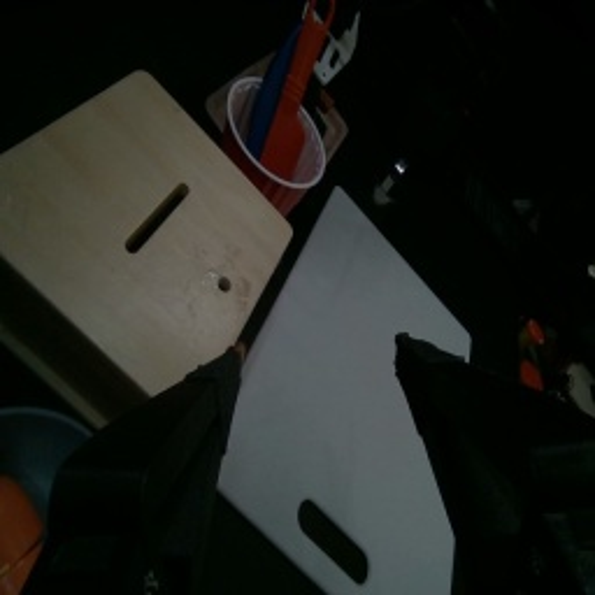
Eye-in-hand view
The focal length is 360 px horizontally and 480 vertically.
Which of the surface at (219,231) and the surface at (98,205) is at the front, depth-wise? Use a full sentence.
Of the two, the surface at (219,231) and the surface at (98,205), the one nearest the camera is the surface at (98,205).
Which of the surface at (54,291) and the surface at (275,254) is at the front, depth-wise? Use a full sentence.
Of the two, the surface at (54,291) and the surface at (275,254), the one nearest the camera is the surface at (54,291).
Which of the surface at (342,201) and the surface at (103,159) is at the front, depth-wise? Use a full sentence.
Of the two, the surface at (342,201) and the surface at (103,159), the one nearest the camera is the surface at (103,159).
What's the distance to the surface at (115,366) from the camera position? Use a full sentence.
In camera coordinates, the surface at (115,366) has a depth of 7.5 in.
